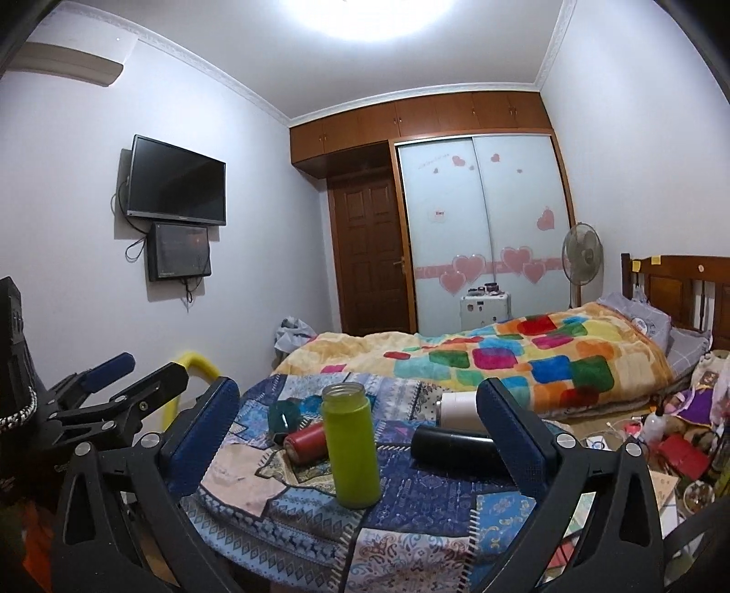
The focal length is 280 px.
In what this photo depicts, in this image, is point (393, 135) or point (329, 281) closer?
point (393, 135)

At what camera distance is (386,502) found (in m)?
0.32

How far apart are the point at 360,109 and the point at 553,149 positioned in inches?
73.10

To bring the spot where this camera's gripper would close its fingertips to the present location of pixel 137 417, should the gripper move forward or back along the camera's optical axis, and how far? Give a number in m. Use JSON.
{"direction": "back", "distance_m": 0.029}

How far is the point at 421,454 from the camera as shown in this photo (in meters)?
0.39

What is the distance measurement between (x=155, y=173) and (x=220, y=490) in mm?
1430

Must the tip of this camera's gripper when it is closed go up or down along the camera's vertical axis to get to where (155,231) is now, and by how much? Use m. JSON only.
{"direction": "up", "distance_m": 0.387}

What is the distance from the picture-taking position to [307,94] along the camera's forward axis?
201.6cm

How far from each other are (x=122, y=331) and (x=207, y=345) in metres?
0.58

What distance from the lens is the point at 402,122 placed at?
85.51 inches

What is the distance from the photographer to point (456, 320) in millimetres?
2301

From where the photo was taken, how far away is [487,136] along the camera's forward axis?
1.97m

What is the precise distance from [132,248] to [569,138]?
303.4cm

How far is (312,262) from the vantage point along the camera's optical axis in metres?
2.92

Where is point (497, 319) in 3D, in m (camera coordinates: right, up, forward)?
(0.991, -0.118, 1.822)

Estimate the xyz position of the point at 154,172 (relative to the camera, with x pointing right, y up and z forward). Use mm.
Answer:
(-1022, 660, 1036)

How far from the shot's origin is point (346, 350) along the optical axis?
113.1 centimetres

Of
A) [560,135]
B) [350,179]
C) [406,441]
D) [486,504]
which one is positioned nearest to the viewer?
[486,504]

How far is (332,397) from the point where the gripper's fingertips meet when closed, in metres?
0.21

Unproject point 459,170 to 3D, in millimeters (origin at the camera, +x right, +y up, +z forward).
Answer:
(880, 1140, 2125)

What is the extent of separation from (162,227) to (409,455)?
56.31 inches

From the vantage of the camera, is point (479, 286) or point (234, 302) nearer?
point (234, 302)

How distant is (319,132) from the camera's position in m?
2.43

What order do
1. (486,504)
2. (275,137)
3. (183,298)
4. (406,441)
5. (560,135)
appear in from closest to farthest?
(486,504) < (406,441) < (183,298) < (560,135) < (275,137)

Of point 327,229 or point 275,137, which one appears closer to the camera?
point 275,137

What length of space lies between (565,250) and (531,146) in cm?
111.1

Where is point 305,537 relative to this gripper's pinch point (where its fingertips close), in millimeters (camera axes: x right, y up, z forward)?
(-69, -270, 139)
